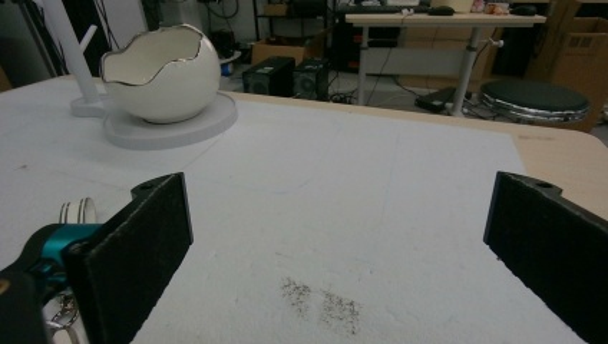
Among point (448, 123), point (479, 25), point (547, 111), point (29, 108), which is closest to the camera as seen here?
point (448, 123)

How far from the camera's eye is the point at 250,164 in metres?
0.322

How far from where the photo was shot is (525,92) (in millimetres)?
1026

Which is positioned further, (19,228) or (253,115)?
(253,115)

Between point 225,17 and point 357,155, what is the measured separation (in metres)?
3.325

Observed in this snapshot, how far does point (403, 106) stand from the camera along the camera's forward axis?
2.182 meters

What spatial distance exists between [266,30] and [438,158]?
10.690ft

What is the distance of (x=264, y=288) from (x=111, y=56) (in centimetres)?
35.3

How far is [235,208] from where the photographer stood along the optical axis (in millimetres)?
262

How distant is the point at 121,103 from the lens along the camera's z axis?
1.163ft

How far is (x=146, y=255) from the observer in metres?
0.071

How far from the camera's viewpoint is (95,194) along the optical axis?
0.283 m

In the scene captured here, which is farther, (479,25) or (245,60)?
(245,60)

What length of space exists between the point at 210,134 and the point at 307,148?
0.120 meters

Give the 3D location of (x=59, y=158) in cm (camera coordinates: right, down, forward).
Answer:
(-27.1, -1.4, 34.3)

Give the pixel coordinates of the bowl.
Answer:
(158, 69)

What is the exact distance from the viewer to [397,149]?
0.340 metres

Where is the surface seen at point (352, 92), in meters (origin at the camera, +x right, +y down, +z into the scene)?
(0.358, -0.589, 2.325)
